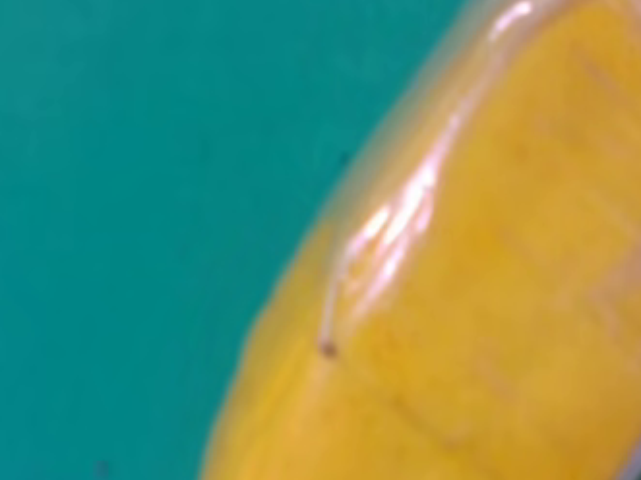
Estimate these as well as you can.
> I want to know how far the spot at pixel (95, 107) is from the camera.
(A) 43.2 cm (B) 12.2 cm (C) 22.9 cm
B
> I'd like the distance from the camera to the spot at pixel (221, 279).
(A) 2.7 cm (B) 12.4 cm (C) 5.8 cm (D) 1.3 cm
B
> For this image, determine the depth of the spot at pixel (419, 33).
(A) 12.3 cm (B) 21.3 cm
A
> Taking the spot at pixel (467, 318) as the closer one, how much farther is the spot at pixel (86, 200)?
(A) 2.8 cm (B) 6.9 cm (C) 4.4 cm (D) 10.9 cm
A
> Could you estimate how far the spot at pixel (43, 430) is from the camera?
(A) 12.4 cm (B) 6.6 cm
A
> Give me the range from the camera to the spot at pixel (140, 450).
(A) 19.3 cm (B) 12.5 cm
B
